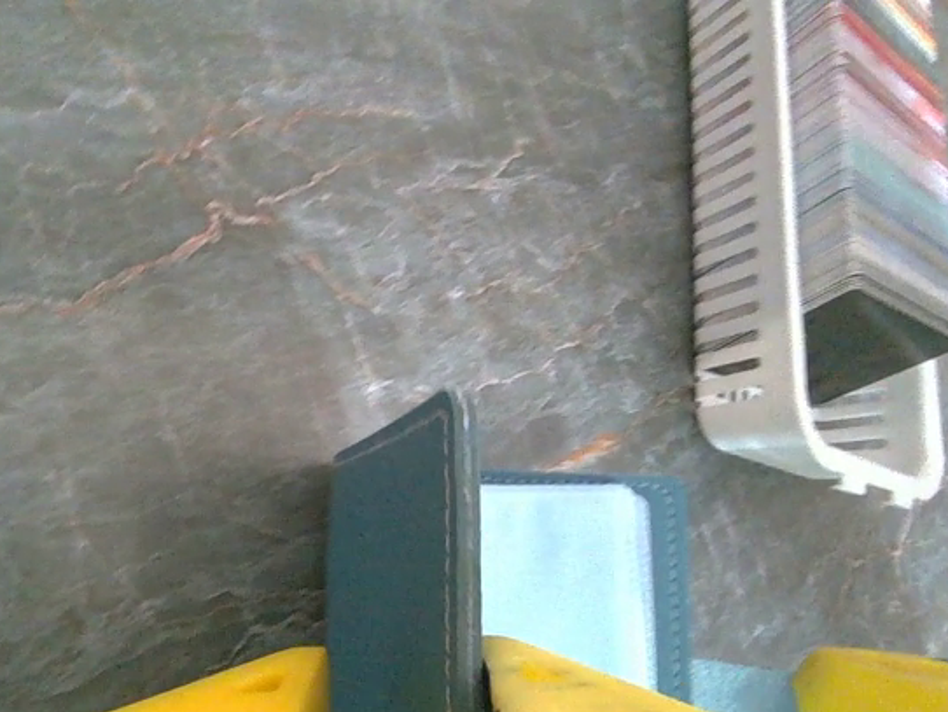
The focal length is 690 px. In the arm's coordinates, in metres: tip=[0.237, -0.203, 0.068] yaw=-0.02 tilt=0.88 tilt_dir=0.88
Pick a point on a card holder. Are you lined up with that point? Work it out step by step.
Card holder: at (397, 544)
Where the gripper would land if lowered straight down: (400, 676)
Error right in the image ≈ 0.005 m
Error up in the image ≈ 0.018 m
Image right, in the arm's axes = (cos(yaw), sin(yaw)) = (cos(-0.02), sin(-0.02)) = (1.000, -0.020)
Image up, in the arm's axes = (-sin(yaw), cos(yaw)) = (0.020, 1.000)
Move = error right × image right + error up × image up = 0.005 × (1.000, -0.020) + 0.018 × (0.020, 1.000) = (0.005, 0.018) m
Goal = tip + move = (0.237, -0.203) + (0.005, 0.018) = (0.242, -0.185) m
Length of the move = √(0.005² + 0.018²) = 0.019 m
Lined up (within 0.02 m)? 0.019 < 0.02, so yes
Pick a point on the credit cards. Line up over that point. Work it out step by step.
Credit cards: at (873, 175)
Where the gripper would land if lowered straight down: (400, 676)
Error right in the image ≈ 0.186 m
Error up in the image ≈ 0.135 m
Image right, in the arm's axes = (cos(yaw), sin(yaw)) = (cos(-0.02), sin(-0.02)) = (1.000, -0.020)
Image up, in the arm's axes = (-sin(yaw), cos(yaw)) = (0.020, 1.000)
Move = error right × image right + error up × image up = 0.186 × (1.000, -0.020) + 0.135 × (0.020, 1.000) = (0.189, 0.131) m
Goal = tip + move = (0.237, -0.203) + (0.189, 0.131) = (0.426, -0.072) m
Length of the move = √(0.189² + 0.131²) = 0.230 m
Already lined up (within 0.02 m)? 0.230 ≥ 0.02, so no
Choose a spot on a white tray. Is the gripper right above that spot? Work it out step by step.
White tray: at (742, 350)
Where the gripper would land if lowered straight down: (400, 676)
Error right in the image ≈ 0.161 m
Error up in the image ≈ 0.081 m
Image right, in the arm's axes = (cos(yaw), sin(yaw)) = (cos(-0.02), sin(-0.02)) = (1.000, -0.020)
Image up, in the arm's axes = (-sin(yaw), cos(yaw)) = (0.020, 1.000)
Move = error right × image right + error up × image up = 0.161 × (1.000, -0.020) + 0.081 × (0.020, 1.000) = (0.163, 0.078) m
Goal = tip + move = (0.237, -0.203) + (0.163, 0.078) = (0.400, -0.125) m
Length of the move = √(0.163² + 0.078²) = 0.181 m
Lined up (within 0.02 m)? 0.181 ≥ 0.02, so no
